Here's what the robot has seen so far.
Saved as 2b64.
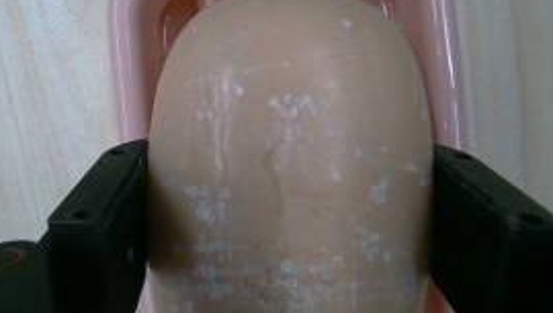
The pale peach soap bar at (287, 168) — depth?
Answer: 70 mm.
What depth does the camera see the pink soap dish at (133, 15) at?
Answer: 105 mm.
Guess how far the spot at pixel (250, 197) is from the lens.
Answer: 71 mm.
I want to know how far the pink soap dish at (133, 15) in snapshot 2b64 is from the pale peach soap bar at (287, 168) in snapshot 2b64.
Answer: 62 mm.
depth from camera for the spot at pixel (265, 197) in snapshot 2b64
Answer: 70 mm.
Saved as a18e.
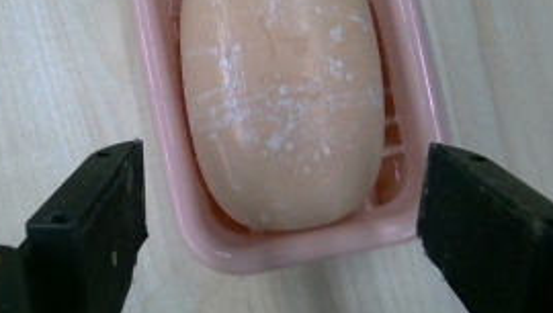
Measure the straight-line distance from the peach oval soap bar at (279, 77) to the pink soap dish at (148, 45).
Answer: 42 mm.
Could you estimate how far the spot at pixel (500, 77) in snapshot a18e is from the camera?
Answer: 172 mm.
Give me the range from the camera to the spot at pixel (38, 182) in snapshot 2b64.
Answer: 140 mm.
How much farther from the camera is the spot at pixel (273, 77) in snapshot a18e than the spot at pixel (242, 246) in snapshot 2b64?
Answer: 51 mm.
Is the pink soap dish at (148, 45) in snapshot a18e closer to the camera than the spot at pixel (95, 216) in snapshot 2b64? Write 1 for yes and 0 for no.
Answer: 0
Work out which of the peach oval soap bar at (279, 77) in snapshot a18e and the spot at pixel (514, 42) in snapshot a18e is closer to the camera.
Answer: The peach oval soap bar at (279, 77) in snapshot a18e.
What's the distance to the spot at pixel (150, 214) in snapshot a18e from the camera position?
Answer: 164 mm.
